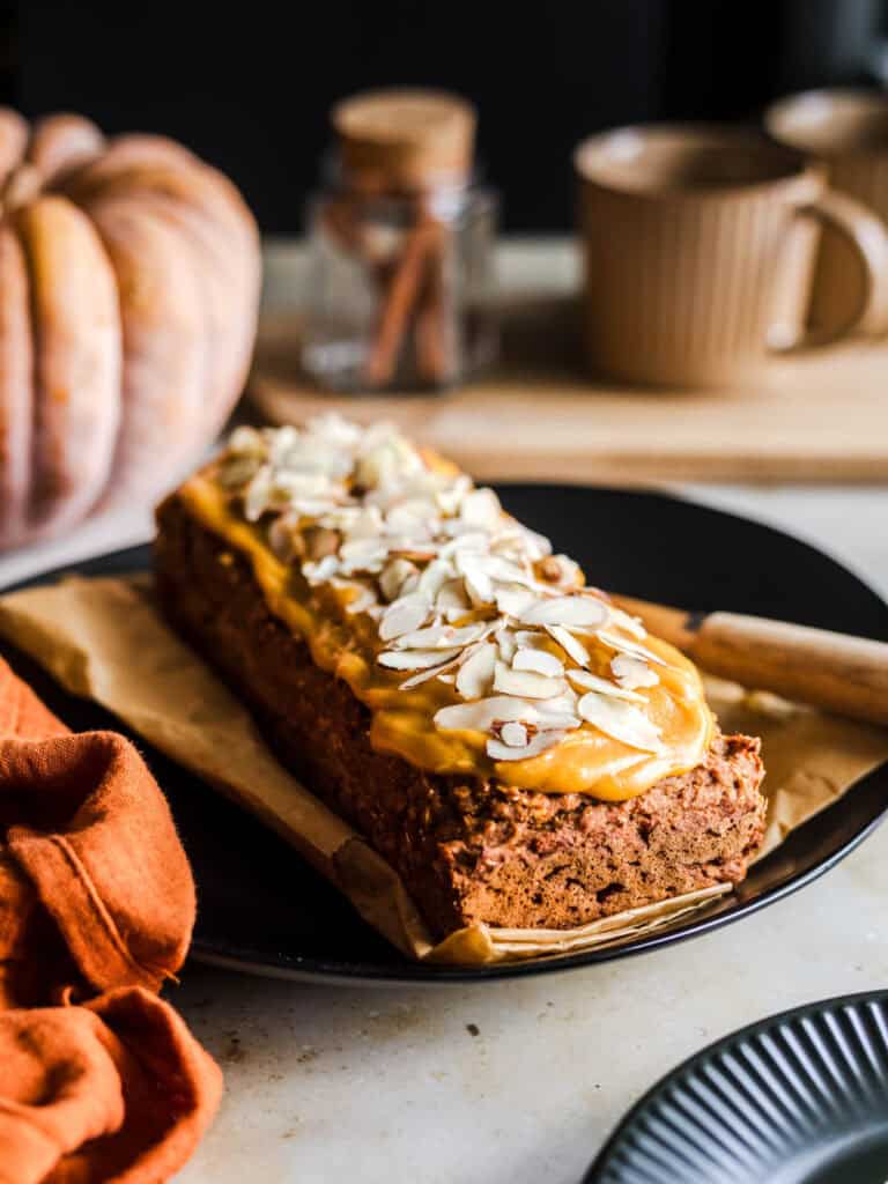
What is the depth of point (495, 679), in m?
0.54
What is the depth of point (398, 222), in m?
0.82
